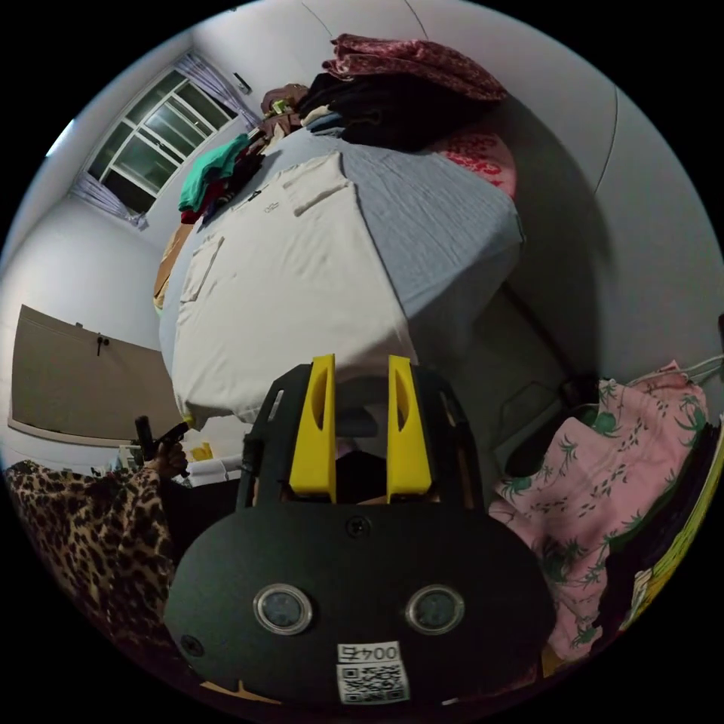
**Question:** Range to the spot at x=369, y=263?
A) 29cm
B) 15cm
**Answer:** A) 29cm

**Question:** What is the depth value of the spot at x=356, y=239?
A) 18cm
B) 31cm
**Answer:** B) 31cm

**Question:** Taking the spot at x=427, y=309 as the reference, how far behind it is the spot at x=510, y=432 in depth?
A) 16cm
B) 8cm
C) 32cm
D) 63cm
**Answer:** D) 63cm

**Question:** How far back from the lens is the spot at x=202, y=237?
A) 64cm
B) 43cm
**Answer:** A) 64cm

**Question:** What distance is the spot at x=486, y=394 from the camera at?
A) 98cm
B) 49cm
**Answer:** A) 98cm

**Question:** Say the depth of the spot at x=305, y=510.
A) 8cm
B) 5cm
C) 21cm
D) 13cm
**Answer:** B) 5cm

